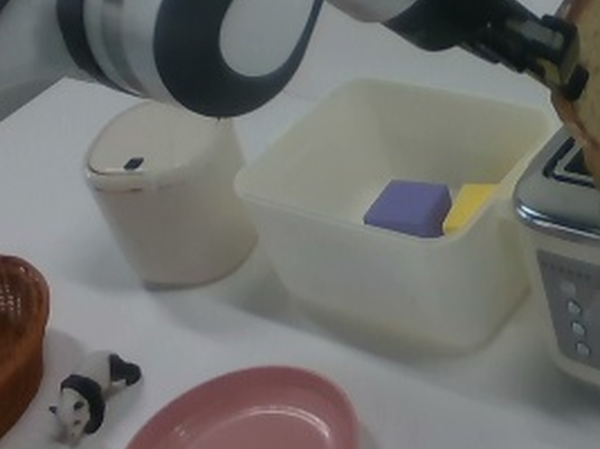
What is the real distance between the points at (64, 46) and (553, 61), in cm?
27.7
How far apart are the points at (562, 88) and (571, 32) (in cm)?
8.9
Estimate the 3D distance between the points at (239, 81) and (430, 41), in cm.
16.2
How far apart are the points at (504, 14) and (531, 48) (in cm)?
5.5
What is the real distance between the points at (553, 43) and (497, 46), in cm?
4.2
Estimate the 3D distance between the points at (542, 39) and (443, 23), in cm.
6.3
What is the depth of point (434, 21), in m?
0.777
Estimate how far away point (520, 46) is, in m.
0.823
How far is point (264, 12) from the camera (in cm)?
65.9
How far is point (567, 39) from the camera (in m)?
0.803
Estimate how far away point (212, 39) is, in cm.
64.5
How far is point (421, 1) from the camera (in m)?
0.768
